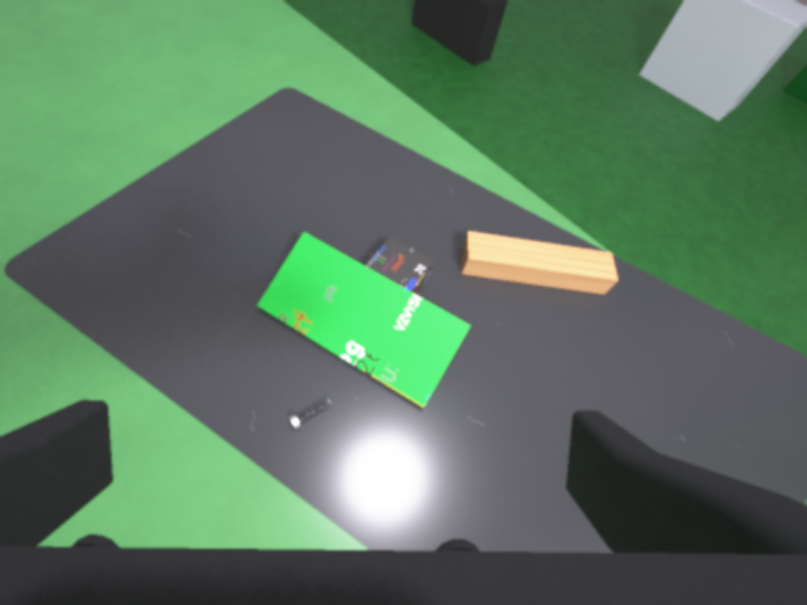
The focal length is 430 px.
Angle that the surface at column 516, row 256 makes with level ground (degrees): 1
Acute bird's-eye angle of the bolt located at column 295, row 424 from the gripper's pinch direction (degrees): 36
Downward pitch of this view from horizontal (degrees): 57
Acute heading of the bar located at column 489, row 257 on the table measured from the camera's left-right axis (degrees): 5
